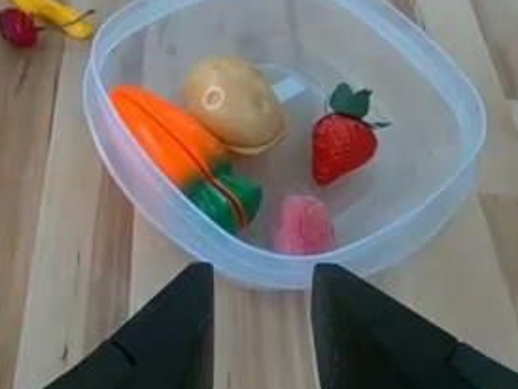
Which direction, right or left, must x grow across the image so that the tan potato gets a larger x than the strawberry at 341,136?
A. right
B. left

B. left

For someone standing in front of the camera and facing it, is the strawberry at 341,136 to their left or right?
A. right
B. left

B. left

